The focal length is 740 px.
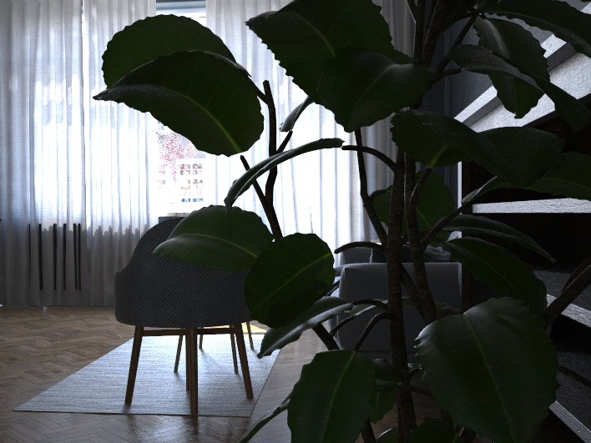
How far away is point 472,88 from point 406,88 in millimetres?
4614

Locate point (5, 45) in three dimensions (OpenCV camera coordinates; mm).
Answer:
(-2598, -1579, 6521)

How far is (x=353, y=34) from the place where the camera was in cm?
88

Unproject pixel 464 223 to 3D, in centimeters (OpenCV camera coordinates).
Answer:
(20, 0, 90)

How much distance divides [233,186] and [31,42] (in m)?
6.32

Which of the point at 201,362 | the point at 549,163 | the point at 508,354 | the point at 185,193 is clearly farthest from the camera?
the point at 185,193

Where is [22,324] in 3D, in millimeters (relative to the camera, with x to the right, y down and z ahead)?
(-2048, 772, 5448)

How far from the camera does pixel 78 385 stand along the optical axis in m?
3.47

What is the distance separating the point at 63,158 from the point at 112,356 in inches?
115

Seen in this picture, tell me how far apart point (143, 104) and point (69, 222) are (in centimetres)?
593

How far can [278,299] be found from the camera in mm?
851

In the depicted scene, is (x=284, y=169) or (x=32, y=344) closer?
(x=32, y=344)

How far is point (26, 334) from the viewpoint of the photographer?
16.4 feet

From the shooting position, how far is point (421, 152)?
76cm

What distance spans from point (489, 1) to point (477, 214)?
7.18 feet

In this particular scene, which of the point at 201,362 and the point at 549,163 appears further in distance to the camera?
the point at 201,362

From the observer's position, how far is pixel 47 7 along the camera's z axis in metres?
6.50

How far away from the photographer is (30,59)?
651 cm

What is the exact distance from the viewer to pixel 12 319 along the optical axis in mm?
5670

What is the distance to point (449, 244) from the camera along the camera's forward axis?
33.9 inches

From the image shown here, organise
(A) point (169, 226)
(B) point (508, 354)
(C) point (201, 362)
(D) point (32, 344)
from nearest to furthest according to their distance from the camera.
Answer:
(B) point (508, 354), (A) point (169, 226), (C) point (201, 362), (D) point (32, 344)

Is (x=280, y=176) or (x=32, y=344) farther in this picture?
(x=280, y=176)

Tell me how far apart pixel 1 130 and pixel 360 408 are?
652 centimetres
